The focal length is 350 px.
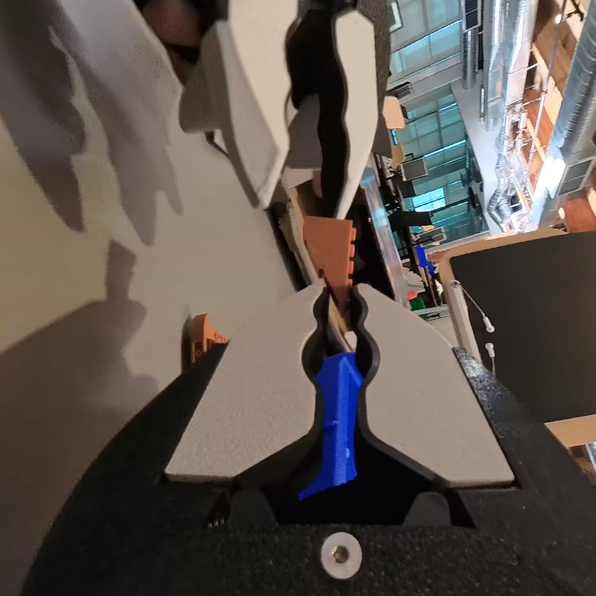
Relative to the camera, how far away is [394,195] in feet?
15.02

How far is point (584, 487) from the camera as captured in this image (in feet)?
0.18

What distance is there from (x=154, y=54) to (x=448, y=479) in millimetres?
305

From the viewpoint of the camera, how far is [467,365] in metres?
0.09

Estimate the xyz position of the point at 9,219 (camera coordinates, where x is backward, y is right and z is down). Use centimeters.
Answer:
(-14.4, -10.2, -2.8)

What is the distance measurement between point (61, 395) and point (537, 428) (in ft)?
0.51

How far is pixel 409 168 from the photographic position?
4.38 m

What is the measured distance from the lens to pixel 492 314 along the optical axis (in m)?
0.52

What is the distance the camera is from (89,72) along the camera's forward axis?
0.20 meters

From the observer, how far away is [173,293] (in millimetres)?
207

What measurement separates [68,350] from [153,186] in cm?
11.0

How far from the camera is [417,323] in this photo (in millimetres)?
101

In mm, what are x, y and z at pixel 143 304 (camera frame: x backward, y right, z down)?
(-185, -74, 4)

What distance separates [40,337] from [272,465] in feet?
0.38

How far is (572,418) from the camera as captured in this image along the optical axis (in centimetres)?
44.8

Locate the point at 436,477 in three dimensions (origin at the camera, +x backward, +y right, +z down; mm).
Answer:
(-60, 26, 33)
